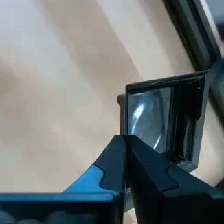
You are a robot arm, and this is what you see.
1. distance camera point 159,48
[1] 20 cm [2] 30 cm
1
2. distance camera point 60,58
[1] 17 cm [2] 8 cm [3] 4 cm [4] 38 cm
1
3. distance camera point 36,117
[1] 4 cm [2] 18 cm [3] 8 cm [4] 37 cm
2
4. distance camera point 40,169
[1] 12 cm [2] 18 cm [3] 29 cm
2
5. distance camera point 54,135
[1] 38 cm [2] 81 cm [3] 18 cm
3
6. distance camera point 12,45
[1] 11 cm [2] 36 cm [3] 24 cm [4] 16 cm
4
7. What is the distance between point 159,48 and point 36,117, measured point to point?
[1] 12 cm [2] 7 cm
1
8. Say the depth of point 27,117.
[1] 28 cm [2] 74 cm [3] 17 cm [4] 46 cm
3
